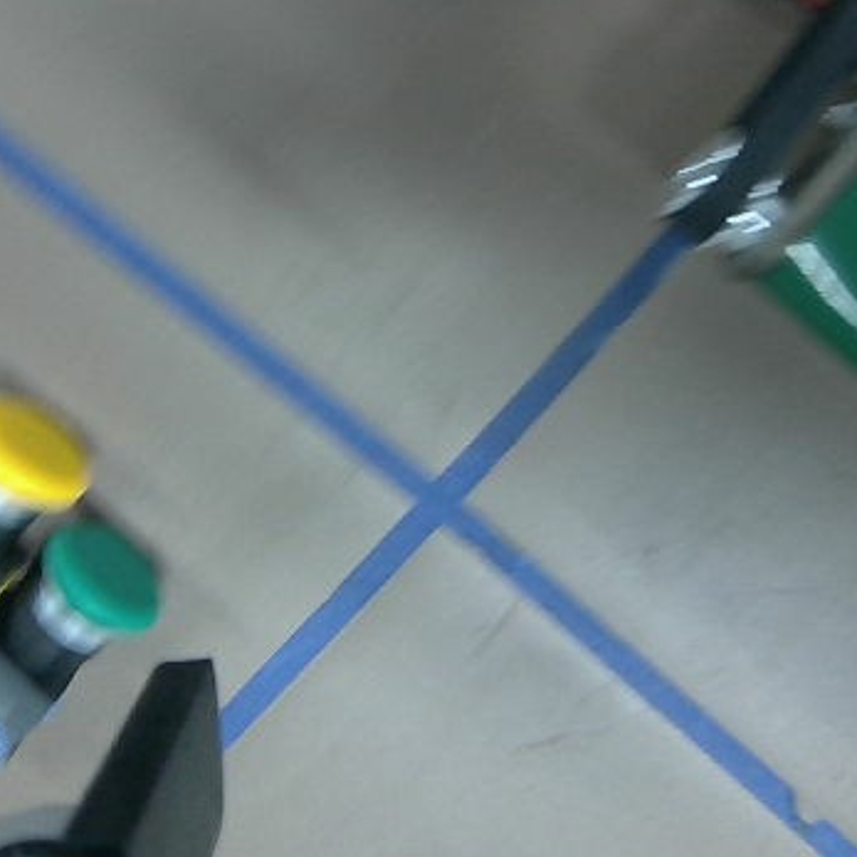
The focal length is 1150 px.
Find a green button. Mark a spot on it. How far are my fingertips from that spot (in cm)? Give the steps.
Where the fingertips would meet: pixel (557, 682), depth ≈ 16.0 cm
Green button: pixel (97, 569), depth ≈ 32.6 cm
Ahead = object depth - fingertip depth = 32.6 - 16.0 = 16.6 cm
Right of the fingertips ≈ -11.8 cm
Down from the fingertips ≈ 2.7 cm
Distance = sqrt(ahead^2 + right^2 + down^2) = sqrt(16.6^2 + (-11.8)^2 + 2.7^2) = 20.5 cm
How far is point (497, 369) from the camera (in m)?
0.343
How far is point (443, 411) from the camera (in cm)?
34.5
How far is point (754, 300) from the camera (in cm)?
34.3
